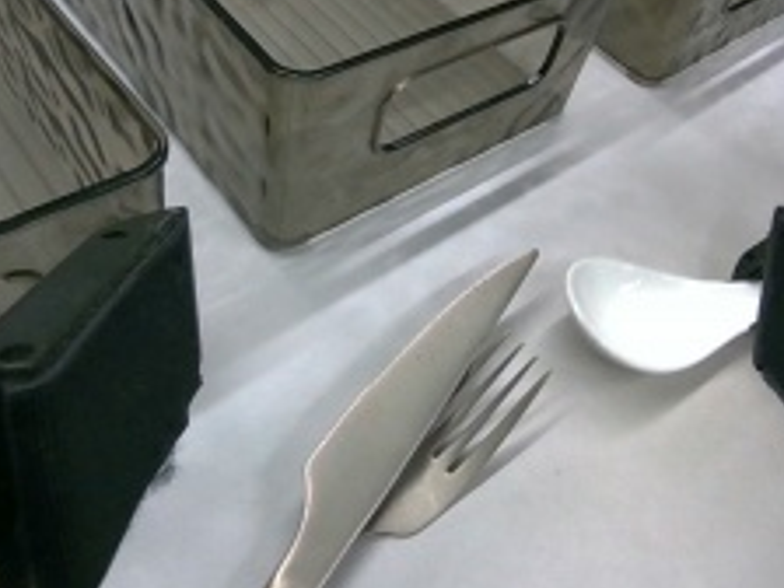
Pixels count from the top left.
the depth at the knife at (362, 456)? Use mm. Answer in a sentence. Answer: The z-distance from the camera to the knife at (362, 456) is 193 millimeters.
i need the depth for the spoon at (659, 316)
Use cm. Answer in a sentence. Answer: The z-distance from the camera to the spoon at (659, 316) is 24.9 centimeters.
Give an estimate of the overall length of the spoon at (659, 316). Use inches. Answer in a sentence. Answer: The true length of the spoon at (659, 316), not its pixel size, is 2.2 inches.
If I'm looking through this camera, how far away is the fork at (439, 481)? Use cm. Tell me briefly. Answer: The fork at (439, 481) sits 20.9 centimeters from the camera.
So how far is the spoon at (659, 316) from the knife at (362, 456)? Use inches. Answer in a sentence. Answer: The vector from the spoon at (659, 316) to the knife at (362, 456) has a length of 4.4 inches.
